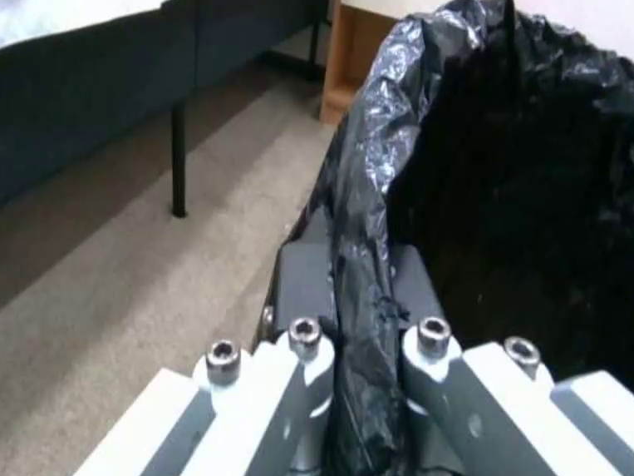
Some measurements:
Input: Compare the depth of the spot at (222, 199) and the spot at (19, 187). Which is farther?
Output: The spot at (222, 199).
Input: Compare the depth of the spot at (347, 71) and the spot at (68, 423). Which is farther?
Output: The spot at (347, 71).
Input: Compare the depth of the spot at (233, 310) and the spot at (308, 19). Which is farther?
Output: The spot at (308, 19).
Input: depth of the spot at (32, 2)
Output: 31.1 centimetres.
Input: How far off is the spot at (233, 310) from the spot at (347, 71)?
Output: 100.1 centimetres.
